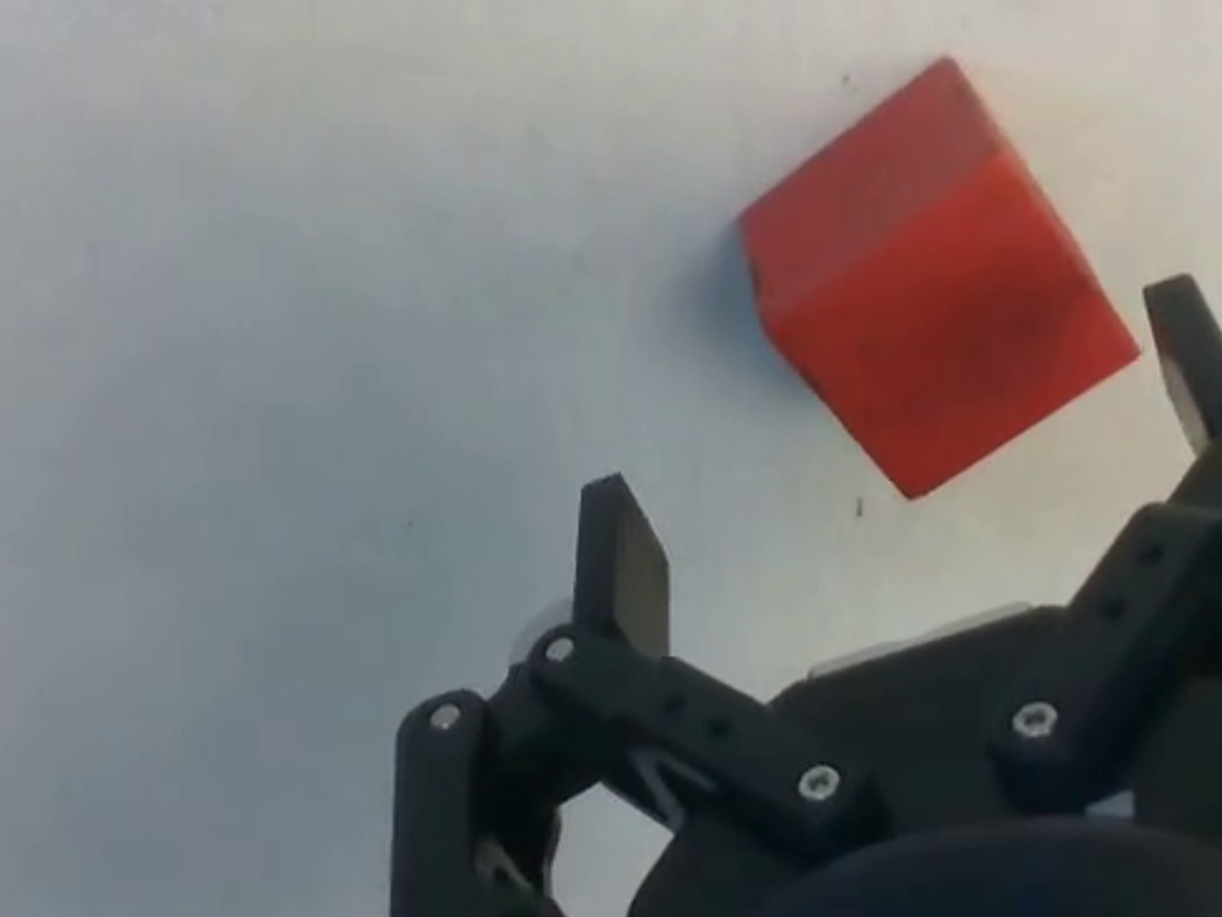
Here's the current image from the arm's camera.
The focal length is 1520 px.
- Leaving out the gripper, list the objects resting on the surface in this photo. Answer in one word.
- Cube
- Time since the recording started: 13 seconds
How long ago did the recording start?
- 13 seconds ago
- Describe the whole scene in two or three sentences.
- A red cube sits on a plain, pale surface towards the upper right of the view. The two open fingers of a dark gripper reach in from the lower right. The rest of the surface is mostly empty, with soft shadows and a few tiny specks.
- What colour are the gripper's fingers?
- The gripper's fingers are black.
- The cube at (937, 279) width? Tell me briefly.
- 5.0 centimetres or so.
